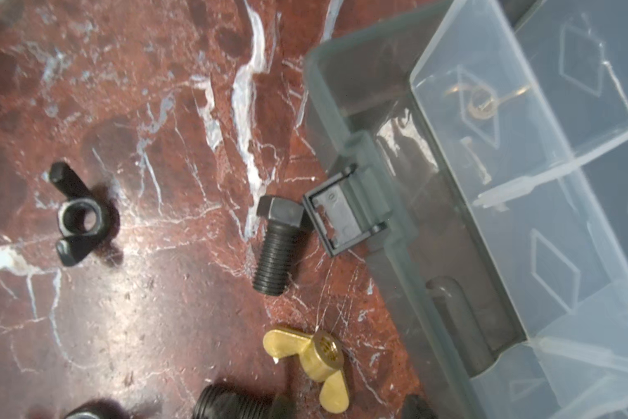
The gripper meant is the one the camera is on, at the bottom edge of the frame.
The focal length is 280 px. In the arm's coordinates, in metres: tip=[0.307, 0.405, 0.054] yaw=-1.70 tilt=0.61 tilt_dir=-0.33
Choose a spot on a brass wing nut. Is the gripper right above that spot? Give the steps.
Brass wing nut: at (320, 350)
Spot straight below the gripper: (301, 370)
Offset right in the image ≈ 0.006 m
Offset up in the image ≈ 0.013 m
Image right, in the arm's axes = (cos(yaw), sin(yaw)) = (cos(-1.70), sin(-1.70)) = (-0.129, -0.992)
Image up, in the arm's axes = (-sin(yaw), cos(yaw)) = (0.992, -0.129)
Move = offset right · image right + offset up · image up = 0.006 · (-0.129, -0.992) + 0.013 · (0.992, -0.129) = (0.012, -0.008) m
Target = tip + move = (0.307, 0.405) + (0.012, -0.008) = (0.319, 0.397) m
Length of the move = √(0.012² + (-0.008)²) = 0.014 m
Lined up (within 0.02 m)? 0.014 < 0.02, so yes
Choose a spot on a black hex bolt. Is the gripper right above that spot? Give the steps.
Black hex bolt: at (284, 213)
Spot straight below the gripper: (301, 370)
Offset right in the image ≈ -0.011 m
Offset up in the image ≈ 0.067 m
Image right, in the arm's axes = (cos(yaw), sin(yaw)) = (cos(-1.70), sin(-1.70)) = (-0.129, -0.992)
Image up, in the arm's axes = (-sin(yaw), cos(yaw)) = (0.992, -0.129)
Move = offset right · image right + offset up · image up = -0.011 · (-0.129, -0.992) + 0.067 · (0.992, -0.129) = (0.068, 0.002) m
Target = tip + move = (0.307, 0.405) + (0.068, 0.002) = (0.375, 0.407) m
Length of the move = √(0.068² + 0.002²) = 0.068 m
Lined up (within 0.02 m)? 0.068 ≥ 0.02, so no
